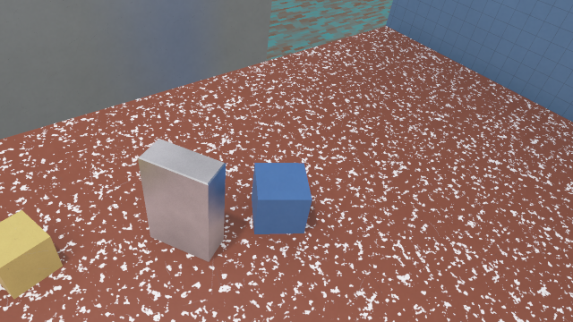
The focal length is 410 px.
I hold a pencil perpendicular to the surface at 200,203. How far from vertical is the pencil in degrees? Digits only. 90
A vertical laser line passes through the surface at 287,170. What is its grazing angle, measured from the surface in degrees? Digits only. 90
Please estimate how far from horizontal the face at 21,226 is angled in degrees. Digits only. 0
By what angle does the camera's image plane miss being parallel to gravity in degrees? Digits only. 41
